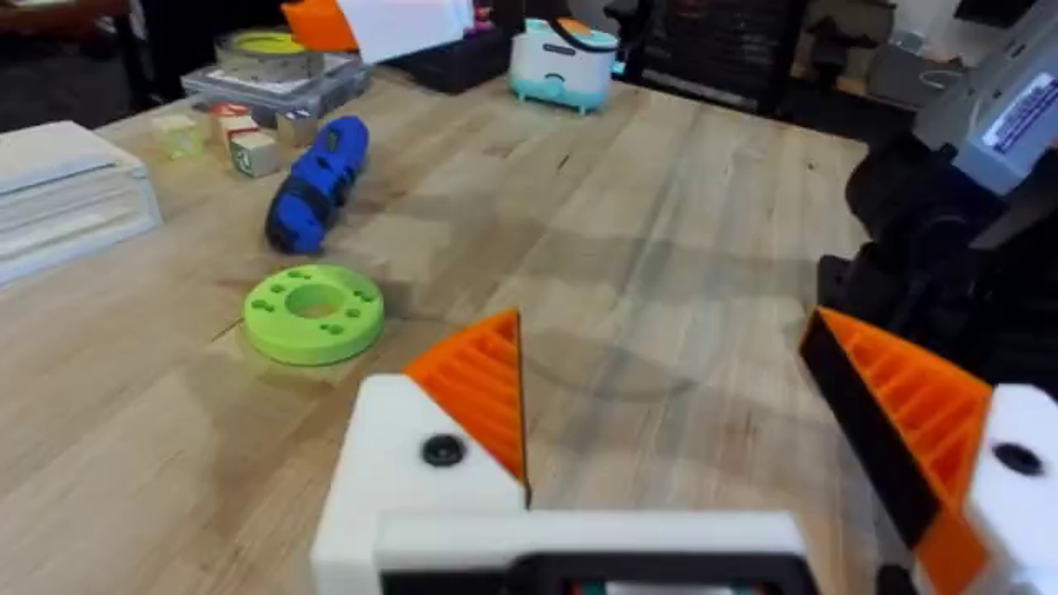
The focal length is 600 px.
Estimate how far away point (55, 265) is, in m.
0.428
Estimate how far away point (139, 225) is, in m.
0.465
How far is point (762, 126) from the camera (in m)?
0.858
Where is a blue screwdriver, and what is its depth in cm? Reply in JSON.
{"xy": [319, 179], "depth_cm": 49.5}
